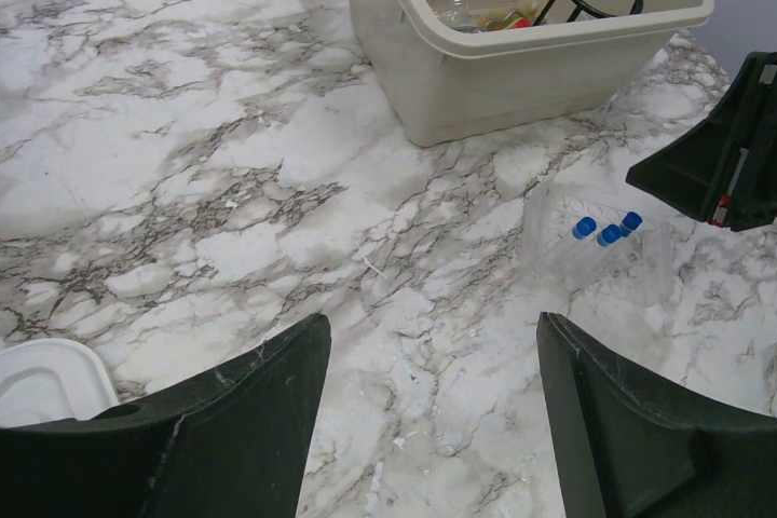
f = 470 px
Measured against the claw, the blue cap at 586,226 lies right.
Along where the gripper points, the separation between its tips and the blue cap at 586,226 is 16.1cm.
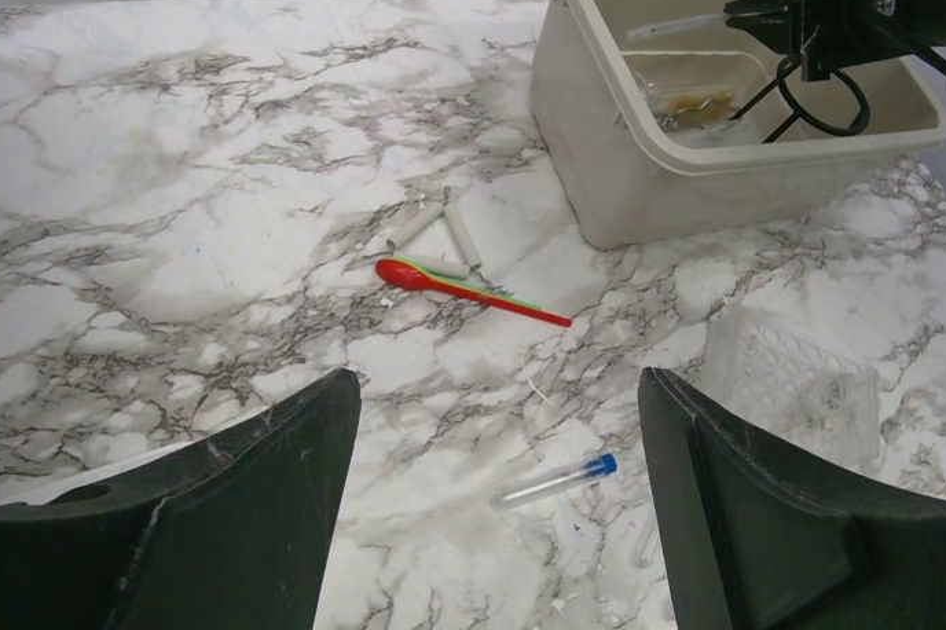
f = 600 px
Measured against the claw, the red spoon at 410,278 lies left.
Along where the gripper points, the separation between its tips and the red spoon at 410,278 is 20.0cm.
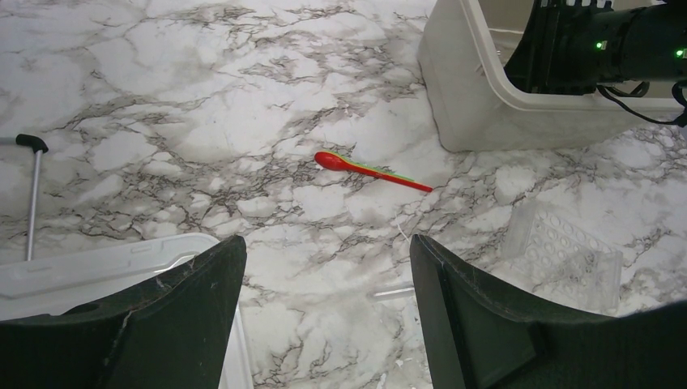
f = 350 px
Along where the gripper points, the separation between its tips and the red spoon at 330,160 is 20.7cm.
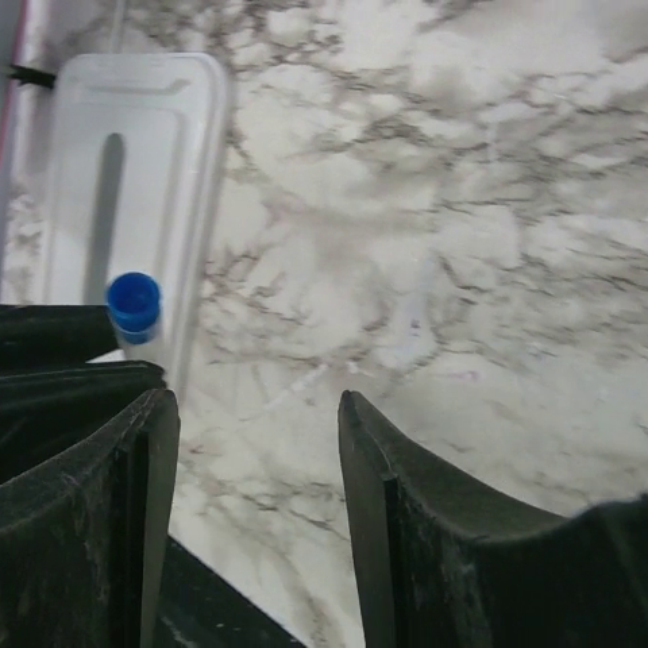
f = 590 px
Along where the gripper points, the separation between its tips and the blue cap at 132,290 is 1.8cm.
